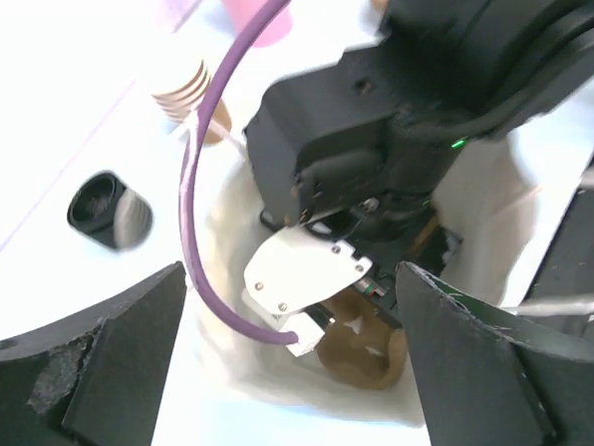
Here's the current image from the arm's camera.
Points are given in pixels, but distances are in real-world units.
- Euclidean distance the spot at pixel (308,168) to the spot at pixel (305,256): 9.4 centimeters
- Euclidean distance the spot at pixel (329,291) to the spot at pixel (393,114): 11.6 centimeters
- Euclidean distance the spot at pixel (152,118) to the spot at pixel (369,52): 57.1 centimeters
